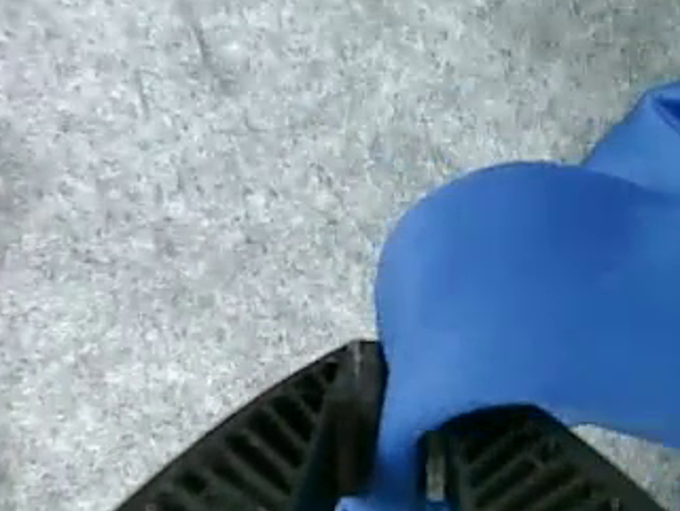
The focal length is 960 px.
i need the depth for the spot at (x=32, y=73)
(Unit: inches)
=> 8.4 inches
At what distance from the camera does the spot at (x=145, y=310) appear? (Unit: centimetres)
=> 22.5 centimetres
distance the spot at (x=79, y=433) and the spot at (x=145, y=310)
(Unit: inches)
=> 1.4 inches
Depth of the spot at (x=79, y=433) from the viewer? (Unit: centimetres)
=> 23.5 centimetres
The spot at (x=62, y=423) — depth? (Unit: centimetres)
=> 23.5 centimetres
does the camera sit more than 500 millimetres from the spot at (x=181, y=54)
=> no
